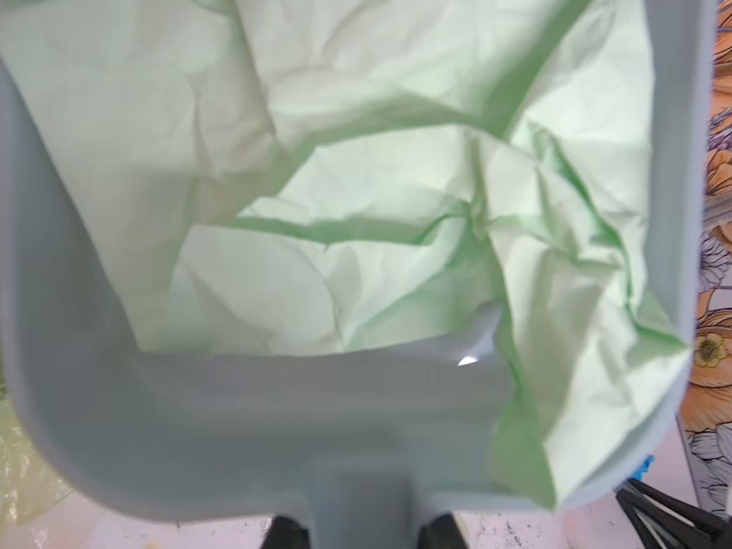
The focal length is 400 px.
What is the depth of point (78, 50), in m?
0.072
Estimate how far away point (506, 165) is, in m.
0.065
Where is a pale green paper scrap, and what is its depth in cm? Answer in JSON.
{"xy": [368, 115], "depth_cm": 7.0}
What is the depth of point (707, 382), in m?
0.772
